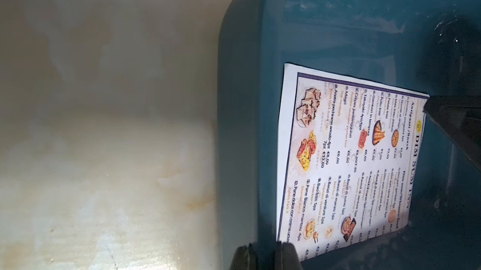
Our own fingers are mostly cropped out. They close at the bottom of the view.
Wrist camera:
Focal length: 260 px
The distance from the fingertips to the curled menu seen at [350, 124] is 0.14 meters.
